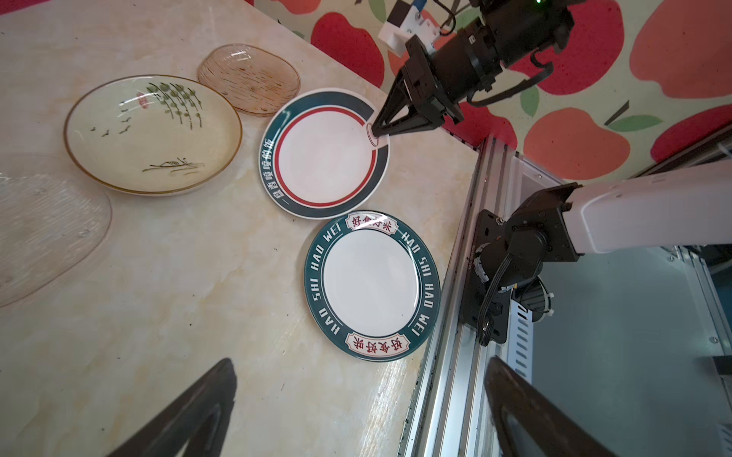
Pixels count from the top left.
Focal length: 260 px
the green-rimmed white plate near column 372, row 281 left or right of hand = Right.
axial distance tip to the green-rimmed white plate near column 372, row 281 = 205 mm.
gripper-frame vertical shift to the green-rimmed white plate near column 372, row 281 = Down 125 mm.
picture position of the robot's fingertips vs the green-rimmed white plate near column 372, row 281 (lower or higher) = Lower.
